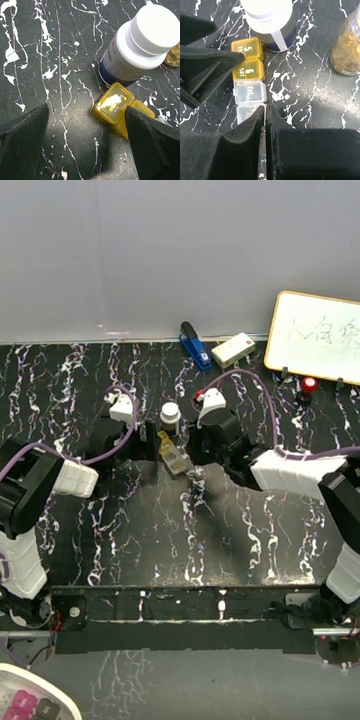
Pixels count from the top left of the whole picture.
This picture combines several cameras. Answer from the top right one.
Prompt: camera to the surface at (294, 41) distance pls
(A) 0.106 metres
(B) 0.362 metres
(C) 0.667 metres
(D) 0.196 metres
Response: D

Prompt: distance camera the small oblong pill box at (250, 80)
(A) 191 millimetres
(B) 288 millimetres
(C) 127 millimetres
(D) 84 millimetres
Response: A

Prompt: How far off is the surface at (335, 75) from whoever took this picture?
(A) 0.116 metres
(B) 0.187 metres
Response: B

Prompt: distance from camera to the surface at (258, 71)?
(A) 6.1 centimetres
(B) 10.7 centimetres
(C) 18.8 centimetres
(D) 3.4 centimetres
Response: C

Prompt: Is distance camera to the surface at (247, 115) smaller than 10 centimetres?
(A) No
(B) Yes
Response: A

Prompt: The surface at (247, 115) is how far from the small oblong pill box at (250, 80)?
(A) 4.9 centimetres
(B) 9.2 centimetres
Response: A

